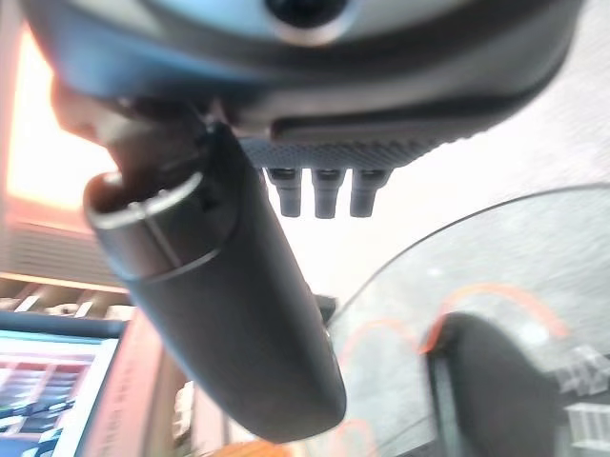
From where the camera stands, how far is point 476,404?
24.2 centimetres

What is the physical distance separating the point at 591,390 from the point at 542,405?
3.2 centimetres

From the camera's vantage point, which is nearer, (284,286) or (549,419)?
(284,286)

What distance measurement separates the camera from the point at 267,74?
0.046 meters

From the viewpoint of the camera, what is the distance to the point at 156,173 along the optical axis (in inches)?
2.03

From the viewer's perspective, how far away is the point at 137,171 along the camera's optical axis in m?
0.052

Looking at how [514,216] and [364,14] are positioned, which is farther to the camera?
[514,216]

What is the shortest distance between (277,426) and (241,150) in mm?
81

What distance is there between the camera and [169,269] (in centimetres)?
5.3

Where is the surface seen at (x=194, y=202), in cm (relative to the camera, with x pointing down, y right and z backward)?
(-0.6, -1.9, -5.1)

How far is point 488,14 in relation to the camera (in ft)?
0.132

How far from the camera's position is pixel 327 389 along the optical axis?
8.9cm

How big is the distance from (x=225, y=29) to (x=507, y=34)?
1.65 inches

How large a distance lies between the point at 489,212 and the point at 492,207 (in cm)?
1.6

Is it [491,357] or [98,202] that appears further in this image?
[491,357]

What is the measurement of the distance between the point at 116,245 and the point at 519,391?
0.290m

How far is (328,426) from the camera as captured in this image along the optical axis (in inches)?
3.88

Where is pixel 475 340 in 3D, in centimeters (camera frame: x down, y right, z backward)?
(9.8, 16.2, -27.4)

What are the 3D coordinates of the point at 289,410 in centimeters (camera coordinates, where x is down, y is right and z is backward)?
(5.1, -0.4, -8.6)

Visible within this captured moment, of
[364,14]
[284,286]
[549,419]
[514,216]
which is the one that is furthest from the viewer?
[514,216]

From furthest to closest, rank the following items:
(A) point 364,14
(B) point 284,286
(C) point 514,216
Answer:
(C) point 514,216
(B) point 284,286
(A) point 364,14

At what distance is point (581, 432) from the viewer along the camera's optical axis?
0.582 feet
